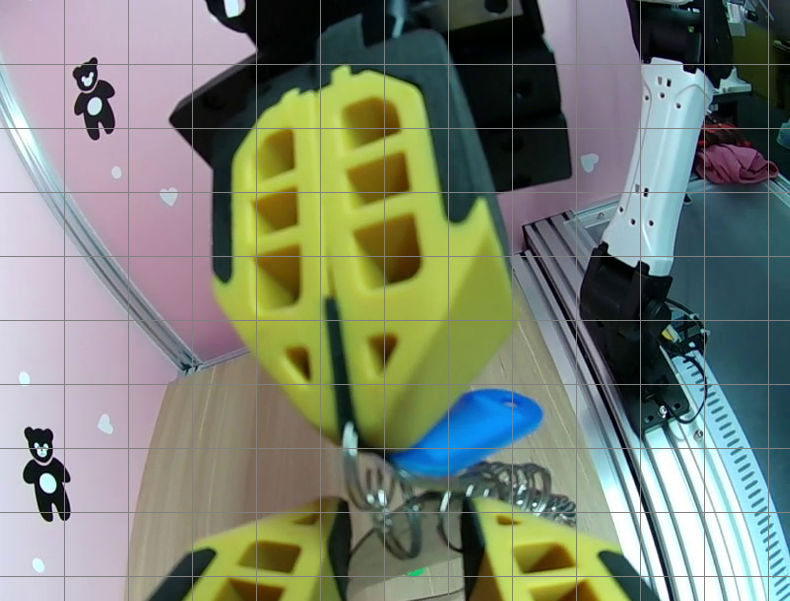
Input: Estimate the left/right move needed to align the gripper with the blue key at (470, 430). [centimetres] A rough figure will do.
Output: right: 1
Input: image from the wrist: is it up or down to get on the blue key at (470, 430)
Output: up
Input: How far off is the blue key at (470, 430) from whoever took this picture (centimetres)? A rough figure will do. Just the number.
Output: 7
